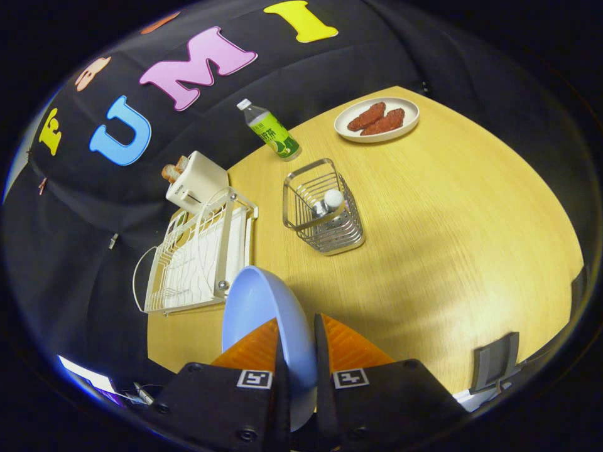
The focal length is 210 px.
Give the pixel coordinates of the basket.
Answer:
(324, 213)

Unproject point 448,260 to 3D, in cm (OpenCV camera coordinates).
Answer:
(16.7, 4.3, 18.7)

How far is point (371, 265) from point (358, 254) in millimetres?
27

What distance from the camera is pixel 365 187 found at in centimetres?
32.0

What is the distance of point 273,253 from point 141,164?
76.5cm

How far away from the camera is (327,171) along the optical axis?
396mm

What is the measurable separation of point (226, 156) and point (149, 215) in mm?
575

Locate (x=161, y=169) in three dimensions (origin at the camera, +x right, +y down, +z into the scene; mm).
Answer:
(-584, -280, 686)

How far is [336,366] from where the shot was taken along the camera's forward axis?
7.2 centimetres

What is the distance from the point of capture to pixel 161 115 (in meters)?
0.494

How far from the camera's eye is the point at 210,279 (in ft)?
1.314

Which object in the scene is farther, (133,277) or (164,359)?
(133,277)

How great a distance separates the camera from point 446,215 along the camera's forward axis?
0.701 feet

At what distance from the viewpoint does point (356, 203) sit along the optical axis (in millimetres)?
312

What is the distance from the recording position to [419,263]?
0.683ft

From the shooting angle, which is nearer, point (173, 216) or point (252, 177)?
point (252, 177)

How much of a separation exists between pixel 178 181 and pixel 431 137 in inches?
22.67

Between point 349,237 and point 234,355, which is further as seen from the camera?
point 349,237
